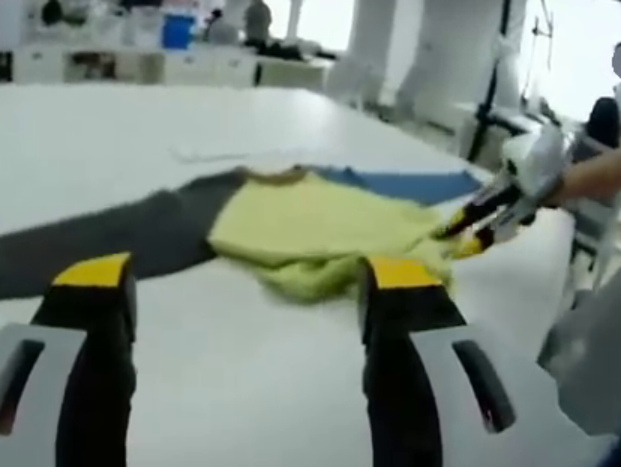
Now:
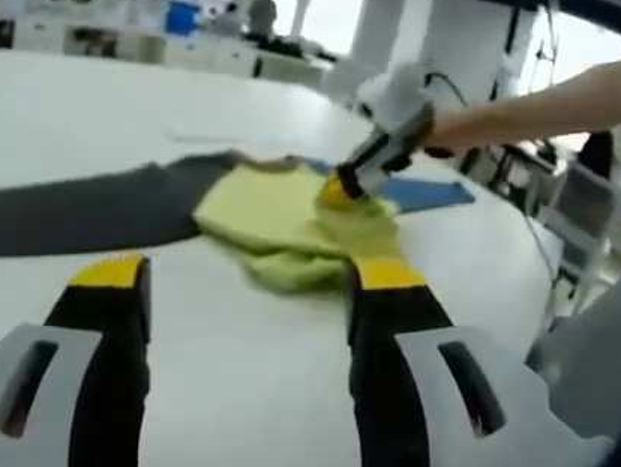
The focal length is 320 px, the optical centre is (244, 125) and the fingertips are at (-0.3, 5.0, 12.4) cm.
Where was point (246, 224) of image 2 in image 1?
[261, 240]
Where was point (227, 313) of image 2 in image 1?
[248, 327]
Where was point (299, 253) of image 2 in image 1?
[314, 261]
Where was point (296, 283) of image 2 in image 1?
[313, 290]
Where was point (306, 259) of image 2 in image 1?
[322, 265]
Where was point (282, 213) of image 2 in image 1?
[294, 224]
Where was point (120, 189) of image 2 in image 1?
[134, 219]
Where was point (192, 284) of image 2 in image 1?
[211, 302]
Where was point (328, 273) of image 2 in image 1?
[344, 275]
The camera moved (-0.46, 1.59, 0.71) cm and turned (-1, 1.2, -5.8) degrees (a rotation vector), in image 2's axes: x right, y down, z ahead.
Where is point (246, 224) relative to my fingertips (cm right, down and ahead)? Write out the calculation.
Same point in image 1: (261, 240)
Lens distortion: too large to triangulate
Estimated depth ≈ 34.2 cm
Right of the camera ≈ 0.2 cm
Down from the camera ≈ 11.0 cm
From the fingertips = (right, down, depth) - fingertips = (0.2, 11.0, 34.2) - (-0.3, 5.0, 12.4) = (0.5, 6.0, 21.8) cm
Between the fingers? no
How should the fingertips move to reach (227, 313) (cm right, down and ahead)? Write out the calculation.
Same point in image 1: (248, 327)
Lens distortion: too large to triangulate
Estimated depth ≈ 22.6 cm
Right of the camera ≈ -1.4 cm
Down from the camera ≈ 15.2 cm
From the fingertips = (right, down, depth) - fingertips = (-1.4, 15.2, 22.6) - (-0.3, 5.0, 12.4) = (-1.1, 10.2, 10.2) cm
Between the fingers? no
